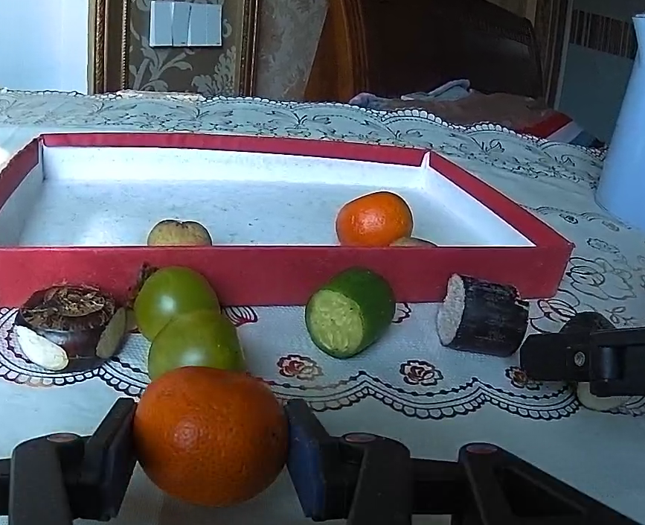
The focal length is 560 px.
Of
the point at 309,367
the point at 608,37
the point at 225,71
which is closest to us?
the point at 309,367

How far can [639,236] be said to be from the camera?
471 mm

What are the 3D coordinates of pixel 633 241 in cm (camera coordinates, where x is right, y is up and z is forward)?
(28.8, 2.0, 45.2)

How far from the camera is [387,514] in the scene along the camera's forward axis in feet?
0.252

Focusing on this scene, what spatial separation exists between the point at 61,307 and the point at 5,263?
3.7 cm

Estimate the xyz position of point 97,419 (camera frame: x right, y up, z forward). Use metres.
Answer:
(-0.075, -0.054, 0.173)

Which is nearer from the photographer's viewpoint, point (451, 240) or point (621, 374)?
point (621, 374)

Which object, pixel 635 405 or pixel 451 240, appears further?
pixel 451 240

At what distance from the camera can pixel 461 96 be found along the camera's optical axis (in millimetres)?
1675

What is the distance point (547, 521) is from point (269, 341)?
0.176 m

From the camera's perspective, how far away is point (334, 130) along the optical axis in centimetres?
63.4

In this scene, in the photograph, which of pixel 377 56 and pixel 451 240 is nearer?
pixel 451 240

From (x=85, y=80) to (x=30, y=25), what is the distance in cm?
14.3

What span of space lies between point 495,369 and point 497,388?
14mm

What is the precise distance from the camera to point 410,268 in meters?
0.267

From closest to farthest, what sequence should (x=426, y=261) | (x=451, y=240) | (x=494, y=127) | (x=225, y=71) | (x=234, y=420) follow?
(x=234, y=420) → (x=426, y=261) → (x=451, y=240) → (x=494, y=127) → (x=225, y=71)

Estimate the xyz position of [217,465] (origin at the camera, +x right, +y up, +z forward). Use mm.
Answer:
(-23, -47, 121)

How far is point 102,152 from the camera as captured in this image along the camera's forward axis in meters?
0.370

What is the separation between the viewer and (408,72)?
1529 mm

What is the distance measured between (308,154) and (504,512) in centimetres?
37.2

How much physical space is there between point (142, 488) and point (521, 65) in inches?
104.33

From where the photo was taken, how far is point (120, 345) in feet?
0.699

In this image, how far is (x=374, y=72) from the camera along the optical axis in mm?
1387
